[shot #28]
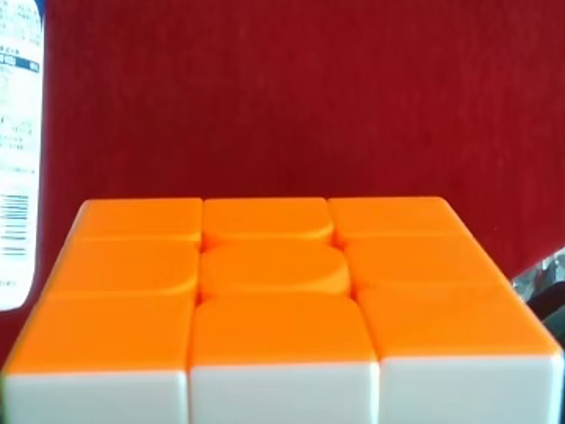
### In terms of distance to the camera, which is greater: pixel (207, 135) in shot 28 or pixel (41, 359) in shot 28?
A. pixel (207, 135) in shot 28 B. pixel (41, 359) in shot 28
A

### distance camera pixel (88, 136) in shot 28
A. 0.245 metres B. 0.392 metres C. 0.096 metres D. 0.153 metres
B

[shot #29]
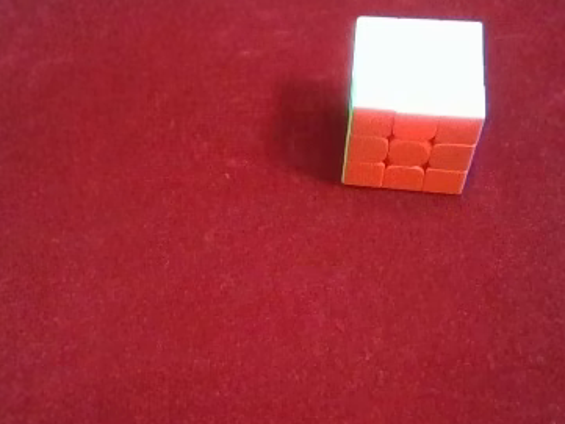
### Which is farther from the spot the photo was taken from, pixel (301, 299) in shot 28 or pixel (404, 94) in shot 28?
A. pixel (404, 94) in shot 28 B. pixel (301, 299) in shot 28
A

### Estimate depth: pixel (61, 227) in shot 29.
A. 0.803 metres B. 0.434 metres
B

